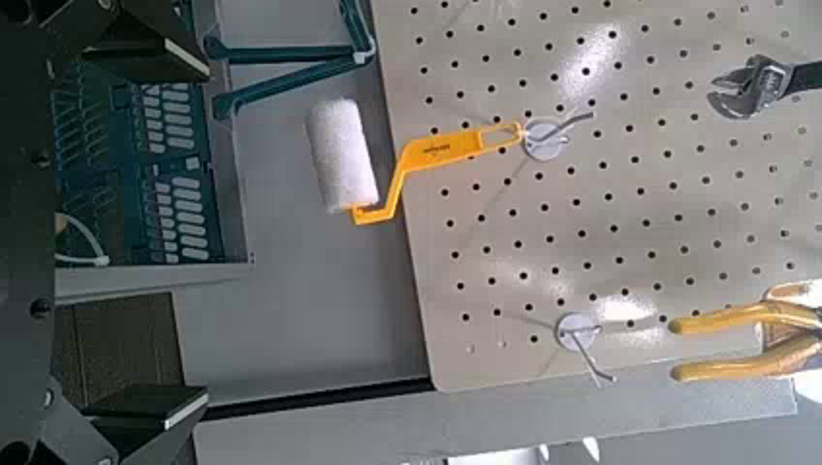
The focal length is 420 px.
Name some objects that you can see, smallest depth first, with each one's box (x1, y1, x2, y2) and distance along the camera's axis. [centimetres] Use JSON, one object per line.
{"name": "yellow handled pliers", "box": [669, 279, 822, 382], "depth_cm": 27.9}
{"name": "yellow paint roller", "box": [306, 99, 525, 225], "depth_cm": 30.2}
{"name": "teal metal bracket", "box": [204, 0, 376, 120], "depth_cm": 30.3}
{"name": "beige pegboard", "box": [372, 0, 822, 391], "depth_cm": 37.2}
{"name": "metal peg hook", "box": [556, 314, 616, 388], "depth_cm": 37.2}
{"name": "metal peg hook", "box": [523, 112, 593, 161], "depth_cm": 37.6}

